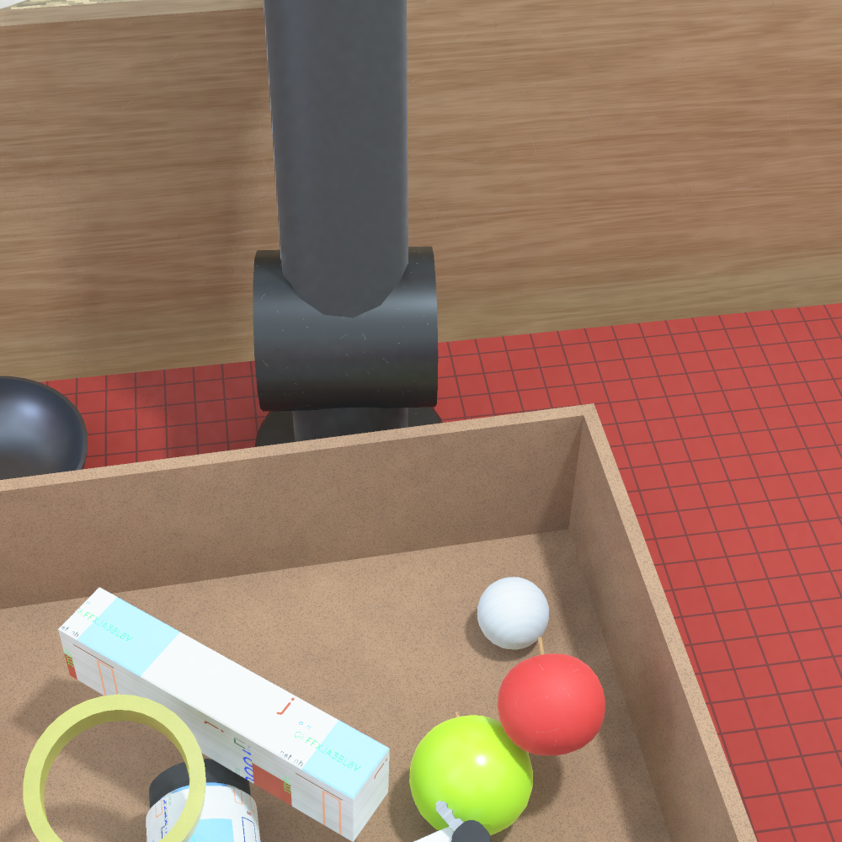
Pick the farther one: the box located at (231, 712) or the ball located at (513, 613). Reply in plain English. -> Looks like the ball.
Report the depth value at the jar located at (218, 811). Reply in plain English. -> Looks like 0.777 m.
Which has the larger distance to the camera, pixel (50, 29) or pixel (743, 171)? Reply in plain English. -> I'd go with pixel (743, 171).
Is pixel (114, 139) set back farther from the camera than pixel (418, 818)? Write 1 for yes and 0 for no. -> 1
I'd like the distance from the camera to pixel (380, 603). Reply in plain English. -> It's roughly 0.949 m from the lens.
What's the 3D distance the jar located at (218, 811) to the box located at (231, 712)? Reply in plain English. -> roughly 0.057 m
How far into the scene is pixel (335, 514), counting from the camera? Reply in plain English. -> Roughly 0.935 m from the viewpoint.
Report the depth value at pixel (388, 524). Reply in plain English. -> It's about 0.954 m away.
